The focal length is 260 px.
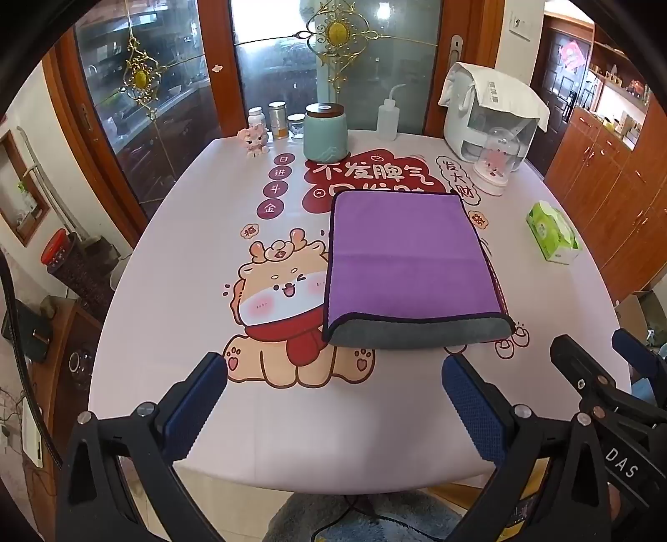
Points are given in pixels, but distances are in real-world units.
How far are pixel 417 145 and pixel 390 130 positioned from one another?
9.6 centimetres

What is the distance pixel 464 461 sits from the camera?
243mm

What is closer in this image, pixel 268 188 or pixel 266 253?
pixel 266 253

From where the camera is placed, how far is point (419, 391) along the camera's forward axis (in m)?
0.30

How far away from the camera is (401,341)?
32.9cm

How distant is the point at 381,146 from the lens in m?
0.65

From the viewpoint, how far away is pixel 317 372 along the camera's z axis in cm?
32.0

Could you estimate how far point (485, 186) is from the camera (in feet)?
1.74

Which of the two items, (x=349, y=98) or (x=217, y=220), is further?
(x=349, y=98)

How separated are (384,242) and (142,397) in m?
0.48

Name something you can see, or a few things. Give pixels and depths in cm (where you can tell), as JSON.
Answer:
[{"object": "glass dome", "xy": [495, 163]}, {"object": "purple towel", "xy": [404, 258], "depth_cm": 41.6}, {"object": "green tissue box", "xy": [552, 233]}, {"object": "pink printed table", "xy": [186, 270], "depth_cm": 41.3}, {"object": "teal jar", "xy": [324, 134], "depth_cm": 51.6}, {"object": "squeeze bottle", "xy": [387, 116], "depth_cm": 60.7}]

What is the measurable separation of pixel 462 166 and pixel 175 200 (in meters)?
0.78

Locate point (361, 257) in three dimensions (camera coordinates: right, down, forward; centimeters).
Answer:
(4.9, -4.1, 41.8)

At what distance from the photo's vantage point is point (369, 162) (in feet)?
1.95

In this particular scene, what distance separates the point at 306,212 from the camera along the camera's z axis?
48.6 cm

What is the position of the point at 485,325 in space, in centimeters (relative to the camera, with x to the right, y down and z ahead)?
(22.7, 6.4, 32.6)

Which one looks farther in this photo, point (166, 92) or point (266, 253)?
point (166, 92)

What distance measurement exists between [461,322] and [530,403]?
18.6 centimetres
